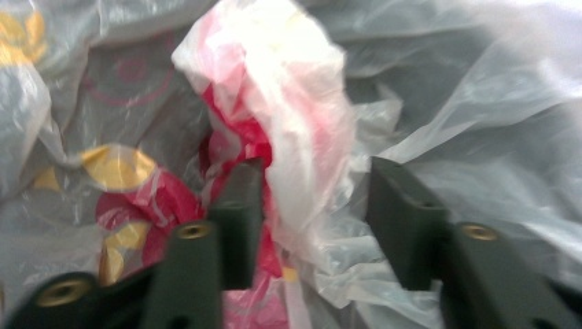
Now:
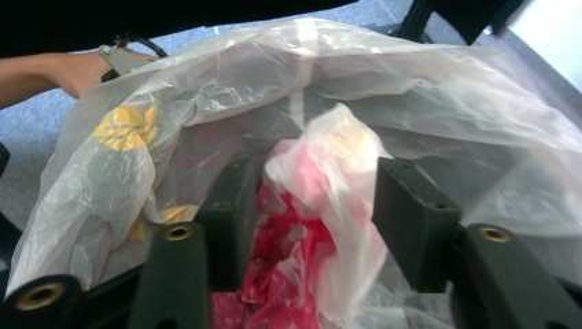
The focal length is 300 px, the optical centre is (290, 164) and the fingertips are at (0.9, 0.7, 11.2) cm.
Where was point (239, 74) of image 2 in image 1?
out of view
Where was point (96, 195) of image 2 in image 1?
out of view
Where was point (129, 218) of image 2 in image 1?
[18, 153]
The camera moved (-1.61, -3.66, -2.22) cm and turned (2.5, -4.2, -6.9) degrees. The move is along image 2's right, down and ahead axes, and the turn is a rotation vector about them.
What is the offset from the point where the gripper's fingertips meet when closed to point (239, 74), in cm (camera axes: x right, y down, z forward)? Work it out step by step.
Match in image 1: out of view, so can't triangulate
Estimated depth ≈ 17.4 cm
Right of the camera = (x - centre x) · depth / focal length = (239 - 290) · 17.4 / 300 = -3.0 cm
Down from the camera = (y - centre y) · depth / focal length = (74 - 164) · 17.4 / 300 = -5.2 cm
From the fingertips = (right, down, depth) - fingertips = (-3.0, -5.2, 17.4) - (0.9, 0.7, 11.2) = (-3.9, -5.9, 6.2) cm
Is that point where the fingertips would close? no
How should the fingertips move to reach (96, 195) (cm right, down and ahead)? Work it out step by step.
Match in image 1: out of view, so can't triangulate
Estimated depth ≈ 13.5 cm
Right of the camera = (x - centre x) · depth / focal length = (96 - 290) · 13.5 / 300 = -8.7 cm
Down from the camera = (y - centre y) · depth / focal length = (195 - 164) · 13.5 / 300 = 1.4 cm
From the fingertips = (right, down, depth) - fingertips = (-8.7, 1.4, 13.5) - (0.9, 0.7, 11.2) = (-9.6, 0.7, 2.3) cm
Is that point where the fingertips would close? no
